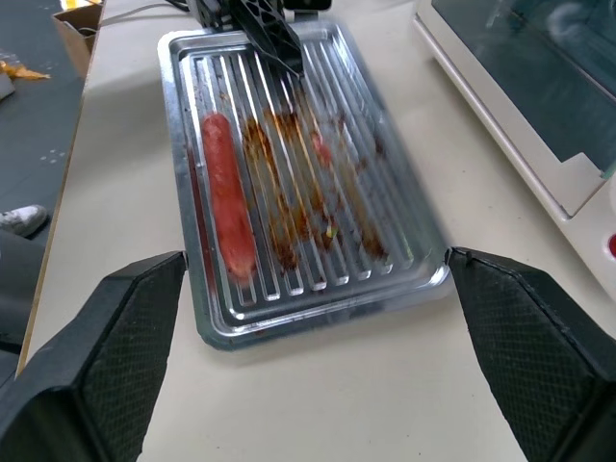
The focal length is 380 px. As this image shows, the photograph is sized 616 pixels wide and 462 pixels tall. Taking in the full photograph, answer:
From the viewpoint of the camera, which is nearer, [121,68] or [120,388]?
[120,388]

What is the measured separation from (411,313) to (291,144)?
141 millimetres

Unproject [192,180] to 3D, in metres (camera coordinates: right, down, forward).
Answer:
(-0.072, -0.033, 0.245)

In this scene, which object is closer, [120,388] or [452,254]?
[120,388]

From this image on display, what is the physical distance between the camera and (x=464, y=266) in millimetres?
95

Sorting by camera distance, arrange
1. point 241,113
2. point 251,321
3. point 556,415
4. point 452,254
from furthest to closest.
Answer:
1. point 241,113
2. point 251,321
3. point 452,254
4. point 556,415

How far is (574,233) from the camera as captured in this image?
210mm

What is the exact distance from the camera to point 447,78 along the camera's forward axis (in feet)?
1.117

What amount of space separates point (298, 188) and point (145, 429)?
7.65 inches

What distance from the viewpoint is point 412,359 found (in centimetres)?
20.5

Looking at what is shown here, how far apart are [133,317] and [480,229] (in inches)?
9.37

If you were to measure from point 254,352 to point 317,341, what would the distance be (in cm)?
3.5

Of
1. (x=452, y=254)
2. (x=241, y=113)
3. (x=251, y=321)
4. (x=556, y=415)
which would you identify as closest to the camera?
(x=556, y=415)

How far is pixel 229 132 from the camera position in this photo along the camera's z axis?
0.270 metres

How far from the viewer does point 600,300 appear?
21.7 cm

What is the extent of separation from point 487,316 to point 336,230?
16.0cm

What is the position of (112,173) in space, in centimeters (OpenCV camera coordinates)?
(-14.0, -4.2, 27.7)

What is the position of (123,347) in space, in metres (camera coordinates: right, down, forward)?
(-0.031, 0.020, 0.065)

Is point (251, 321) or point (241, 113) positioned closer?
point (251, 321)

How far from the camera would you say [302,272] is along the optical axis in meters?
0.223

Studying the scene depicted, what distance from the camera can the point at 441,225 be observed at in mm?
252

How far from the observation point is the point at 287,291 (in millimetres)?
215

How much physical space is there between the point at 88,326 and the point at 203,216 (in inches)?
6.77
